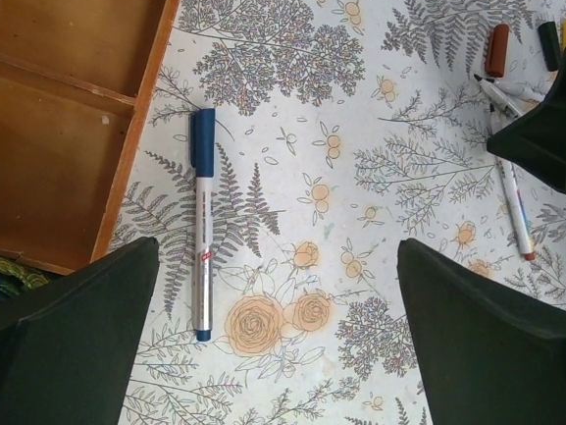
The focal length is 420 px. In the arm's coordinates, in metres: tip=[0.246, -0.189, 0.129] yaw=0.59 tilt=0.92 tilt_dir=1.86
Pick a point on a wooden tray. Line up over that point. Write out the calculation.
Wooden tray: at (33, 101)
Where the gripper would land: (211, 224)
Offset right in the picture ~ -0.096 m
Offset up in the picture ~ 0.069 m
Picture right, in the arm's axes = (cos(yaw), sin(yaw)) = (cos(0.59), sin(0.59)) = (0.831, 0.556)
Picture up, in the arm's axes = (-sin(yaw), cos(yaw)) = (-0.556, 0.831)
Move = offset right * picture right + offset up * picture up = -0.096 * (0.831, 0.556) + 0.069 * (-0.556, 0.831) = (-0.118, 0.004) m
Target = tip + move = (0.246, -0.189) + (-0.118, 0.004) = (0.128, -0.185) m
Distance to move = sqrt((-0.118)**2 + 0.004**2) = 0.118 m
Lined up to begin with (within 0.02 m)? 0.118 >= 0.02, so no
